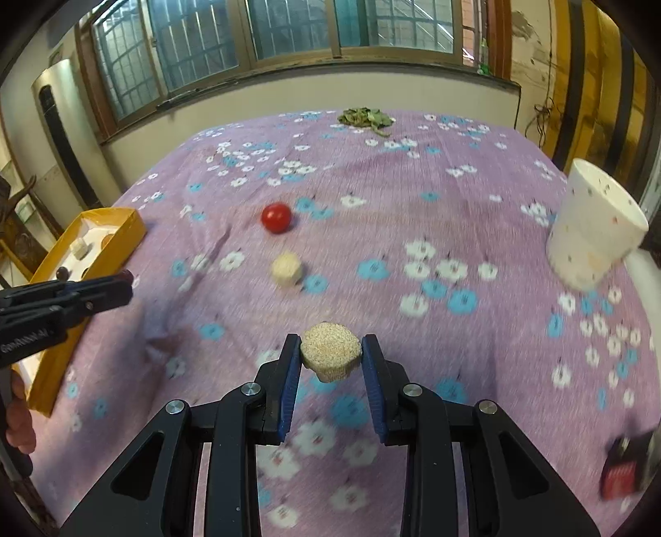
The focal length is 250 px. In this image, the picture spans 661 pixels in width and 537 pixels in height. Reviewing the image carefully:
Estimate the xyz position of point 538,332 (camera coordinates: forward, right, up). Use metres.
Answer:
(0.145, 0.165, -0.045)

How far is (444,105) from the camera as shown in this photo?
2.988 feet

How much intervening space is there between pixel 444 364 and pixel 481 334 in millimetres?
38

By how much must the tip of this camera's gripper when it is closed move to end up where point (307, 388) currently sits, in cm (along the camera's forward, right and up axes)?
(2.0, -1.4, -3.5)

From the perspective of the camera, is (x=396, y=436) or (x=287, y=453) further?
(x=287, y=453)

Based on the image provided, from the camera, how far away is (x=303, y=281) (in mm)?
204

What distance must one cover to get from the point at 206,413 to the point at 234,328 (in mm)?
118

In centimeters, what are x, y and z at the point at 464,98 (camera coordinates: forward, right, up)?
(85.7, 64.2, 83.6)

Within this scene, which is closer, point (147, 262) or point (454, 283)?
point (454, 283)

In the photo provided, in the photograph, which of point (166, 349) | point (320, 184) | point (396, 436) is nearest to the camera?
point (396, 436)

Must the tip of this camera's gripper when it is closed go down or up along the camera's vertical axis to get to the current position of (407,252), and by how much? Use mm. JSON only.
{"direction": "up", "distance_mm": 57}

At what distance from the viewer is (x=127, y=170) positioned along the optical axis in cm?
139.7

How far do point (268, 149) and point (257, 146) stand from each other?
0.143ft

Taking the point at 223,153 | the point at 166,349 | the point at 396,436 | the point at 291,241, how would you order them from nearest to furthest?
the point at 396,436 < the point at 166,349 < the point at 291,241 < the point at 223,153

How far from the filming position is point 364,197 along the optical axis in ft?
0.888

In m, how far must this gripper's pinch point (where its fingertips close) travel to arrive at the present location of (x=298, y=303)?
0.068

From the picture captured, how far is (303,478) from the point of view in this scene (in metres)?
0.112

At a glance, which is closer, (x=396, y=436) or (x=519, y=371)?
(x=396, y=436)

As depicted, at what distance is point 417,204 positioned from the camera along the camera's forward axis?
25.3 cm

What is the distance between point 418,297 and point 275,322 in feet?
0.356

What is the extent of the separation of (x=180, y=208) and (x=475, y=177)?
418 mm

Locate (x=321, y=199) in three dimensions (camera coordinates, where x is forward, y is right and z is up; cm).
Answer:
(27.3, -0.8, 8.5)

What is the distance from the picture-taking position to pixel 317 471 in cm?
11.4

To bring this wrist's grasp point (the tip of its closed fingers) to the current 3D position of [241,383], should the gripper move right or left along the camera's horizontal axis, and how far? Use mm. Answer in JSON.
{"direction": "left", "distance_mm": 60}

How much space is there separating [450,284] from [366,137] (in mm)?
320

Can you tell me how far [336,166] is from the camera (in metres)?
0.324

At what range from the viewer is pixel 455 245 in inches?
8.34
